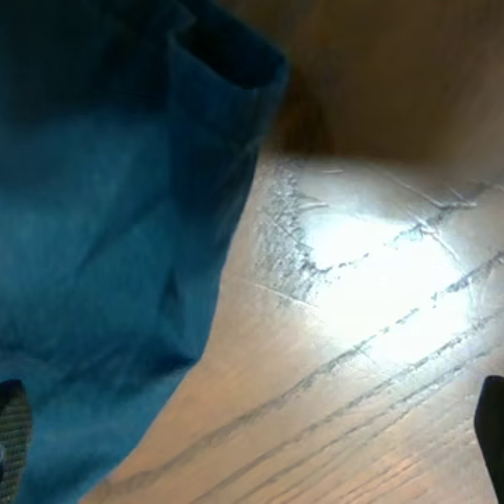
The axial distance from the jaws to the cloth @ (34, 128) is 2.3 inches.
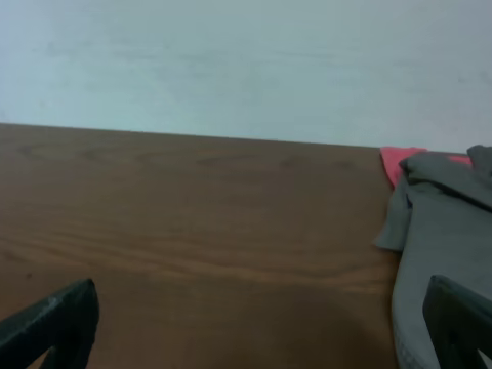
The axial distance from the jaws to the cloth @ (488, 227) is 8.4 inches.
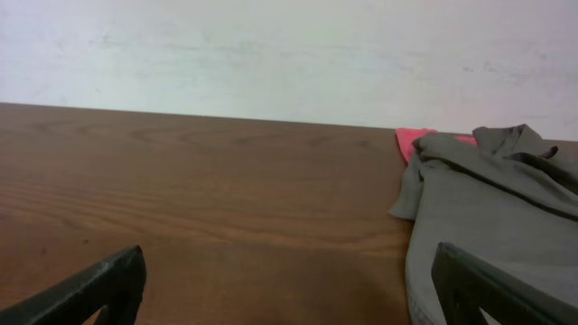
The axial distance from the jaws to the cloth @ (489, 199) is 8.4 inches.
